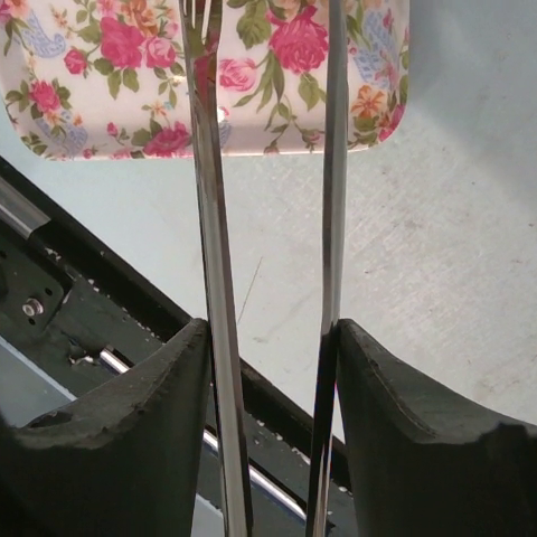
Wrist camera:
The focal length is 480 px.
How much more forward travel do the fingers need to be level with the floral tray at pixel <83, 55>?
=> 16.2 centimeters
If I wanted my jaws lined up with the floral tray at pixel <83, 55>, how far would I slide sideways?
=> Left 9.8 centimeters
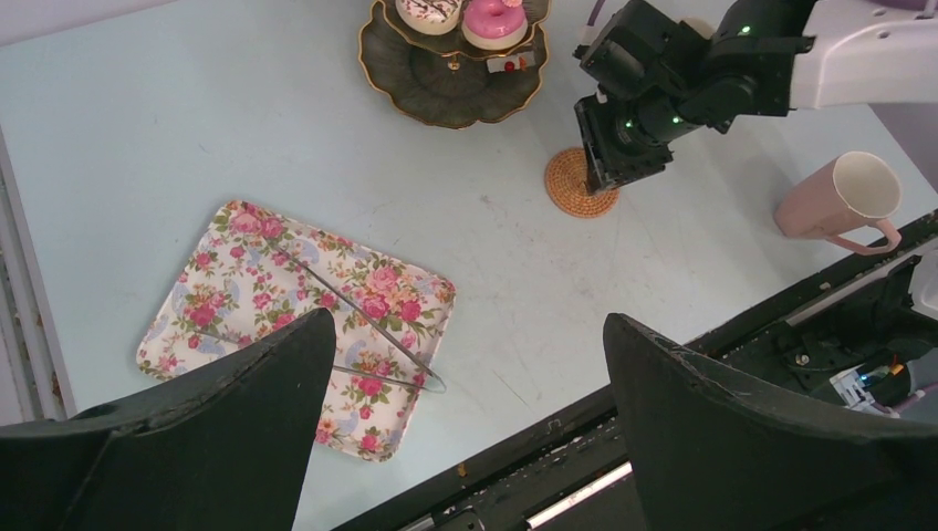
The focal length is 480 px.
How much more forward travel do the fingers need to be level with the pink iced toy doughnut at pixel <487, 28>?
=> 42.1 centimeters
If I wanted my jaws lined up with the pink iced toy doughnut at pixel <487, 28>, how far would I slide sideways?
=> Right 2.0 centimeters
